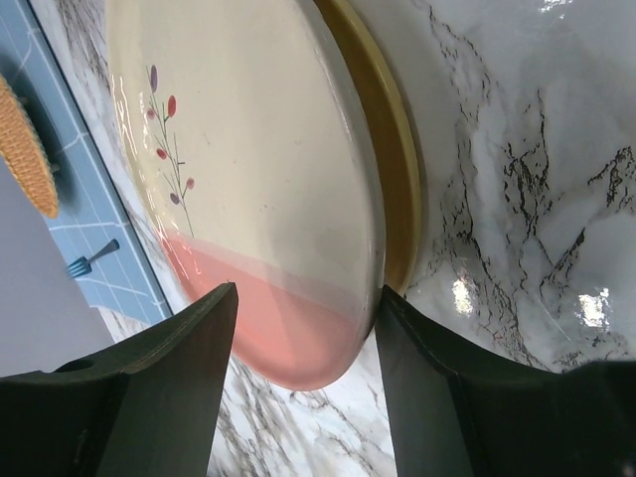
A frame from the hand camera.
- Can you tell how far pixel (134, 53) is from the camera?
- Approximately 20.5 cm
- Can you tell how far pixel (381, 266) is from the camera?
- Approximately 13.7 cm
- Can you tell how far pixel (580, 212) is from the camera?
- Approximately 11.6 cm
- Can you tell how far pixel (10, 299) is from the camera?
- Approximately 55.4 cm
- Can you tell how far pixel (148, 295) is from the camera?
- Approximately 40.2 cm
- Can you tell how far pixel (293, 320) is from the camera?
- Approximately 19.2 cm
